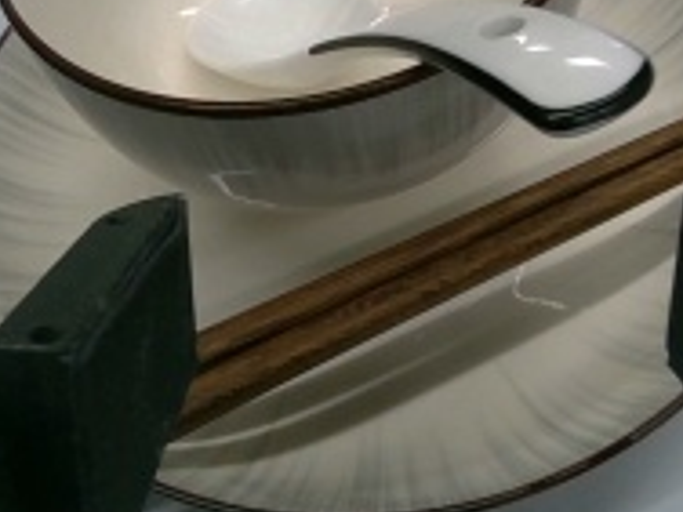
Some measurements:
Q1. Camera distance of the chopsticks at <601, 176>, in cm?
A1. approx. 14.1 centimetres

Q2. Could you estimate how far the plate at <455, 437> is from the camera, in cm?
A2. approx. 15.0 centimetres

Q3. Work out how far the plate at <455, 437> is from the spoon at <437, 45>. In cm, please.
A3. approx. 7.7 centimetres

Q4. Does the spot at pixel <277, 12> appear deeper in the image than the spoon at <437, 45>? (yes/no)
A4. yes

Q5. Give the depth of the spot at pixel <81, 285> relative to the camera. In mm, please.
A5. approx. 74 millimetres

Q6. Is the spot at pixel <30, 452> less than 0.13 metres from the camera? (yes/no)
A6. yes

